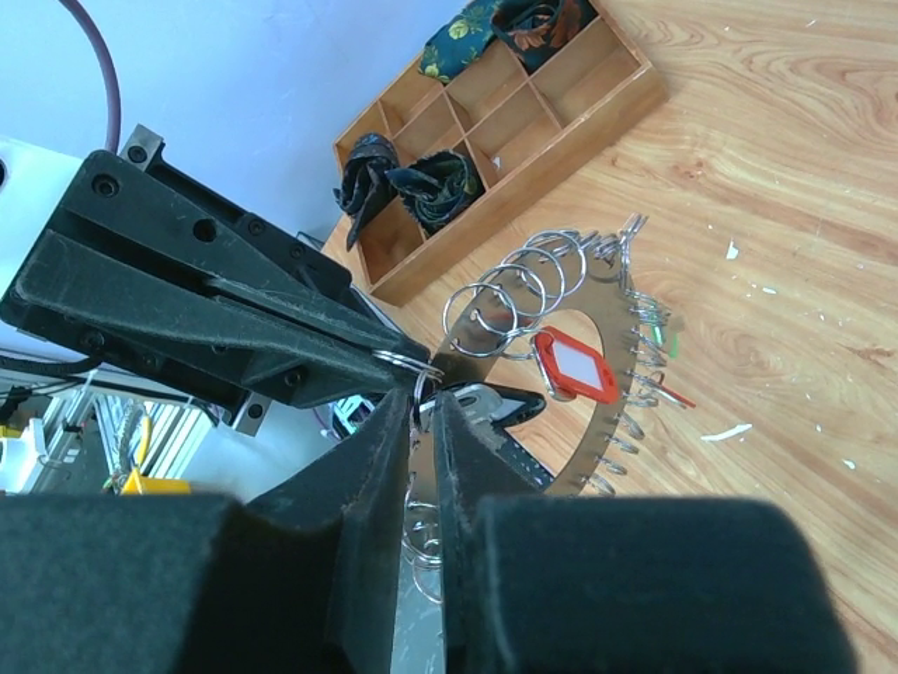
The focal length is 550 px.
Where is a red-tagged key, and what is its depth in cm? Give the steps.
Position in the image: (578, 371)
Endpoints: (563, 393), (587, 345)
Size in the image = √((587 − 563)² + (393 − 345)²) = 54 px
Real size ≈ 2.0 cm
Depth = focal length × real size / size in the image = 550 × 2.0 / 54 = 20.4 cm
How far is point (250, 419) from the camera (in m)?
0.22
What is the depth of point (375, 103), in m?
0.69
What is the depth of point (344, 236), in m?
0.74
